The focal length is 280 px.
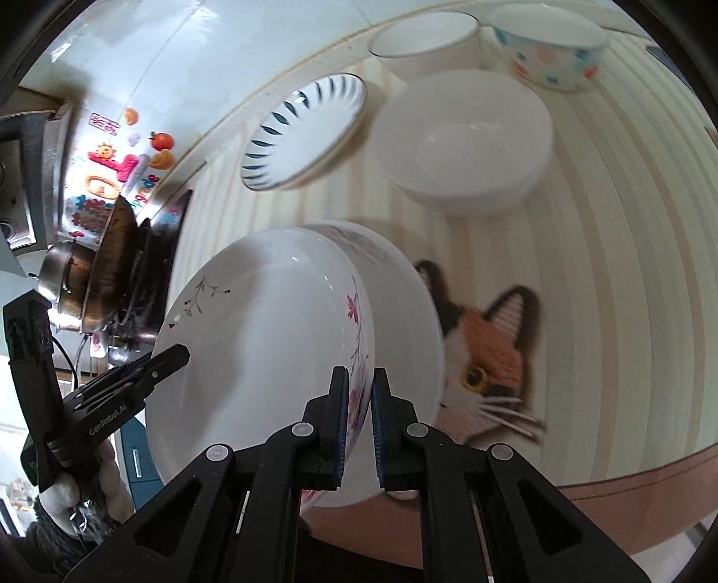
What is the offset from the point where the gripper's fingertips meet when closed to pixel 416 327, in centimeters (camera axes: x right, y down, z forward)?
(3.4, -2.3, 2.8)

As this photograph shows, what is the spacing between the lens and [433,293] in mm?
177

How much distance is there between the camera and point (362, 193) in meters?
0.224

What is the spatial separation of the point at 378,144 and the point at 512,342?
14.7cm

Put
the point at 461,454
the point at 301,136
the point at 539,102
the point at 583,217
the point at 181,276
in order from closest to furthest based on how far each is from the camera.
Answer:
the point at 461,454, the point at 539,102, the point at 583,217, the point at 301,136, the point at 181,276

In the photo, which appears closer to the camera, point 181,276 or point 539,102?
point 539,102

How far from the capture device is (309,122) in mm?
291

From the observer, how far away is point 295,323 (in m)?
0.178

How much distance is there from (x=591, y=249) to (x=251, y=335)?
9.57 inches

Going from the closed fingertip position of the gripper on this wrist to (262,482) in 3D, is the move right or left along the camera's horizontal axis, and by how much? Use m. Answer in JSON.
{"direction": "left", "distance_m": 0.024}

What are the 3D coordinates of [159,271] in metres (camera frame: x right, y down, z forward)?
(-0.390, -0.064, 0.442)

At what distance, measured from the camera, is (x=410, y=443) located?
0.071 meters

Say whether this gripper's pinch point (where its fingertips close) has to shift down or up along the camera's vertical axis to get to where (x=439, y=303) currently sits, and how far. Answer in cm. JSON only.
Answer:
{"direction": "up", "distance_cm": 3.7}

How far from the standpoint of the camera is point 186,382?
198 mm

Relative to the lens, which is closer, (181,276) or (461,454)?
(461,454)

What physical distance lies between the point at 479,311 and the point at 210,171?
0.508 m

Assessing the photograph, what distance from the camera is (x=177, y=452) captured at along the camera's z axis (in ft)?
0.536

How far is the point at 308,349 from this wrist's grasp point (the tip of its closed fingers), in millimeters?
52

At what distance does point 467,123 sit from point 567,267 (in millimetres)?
130

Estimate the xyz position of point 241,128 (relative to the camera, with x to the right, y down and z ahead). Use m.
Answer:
(-0.205, -0.312, 0.387)

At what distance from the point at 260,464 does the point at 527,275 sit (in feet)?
0.548

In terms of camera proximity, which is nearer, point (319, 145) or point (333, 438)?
point (333, 438)

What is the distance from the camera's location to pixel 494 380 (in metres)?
0.146

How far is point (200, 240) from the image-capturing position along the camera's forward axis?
1.229 ft

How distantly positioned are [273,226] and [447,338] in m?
0.211

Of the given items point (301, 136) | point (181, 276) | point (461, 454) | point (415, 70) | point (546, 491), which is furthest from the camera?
point (181, 276)

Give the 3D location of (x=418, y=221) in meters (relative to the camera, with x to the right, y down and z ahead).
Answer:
(0.045, -0.060, 0.192)
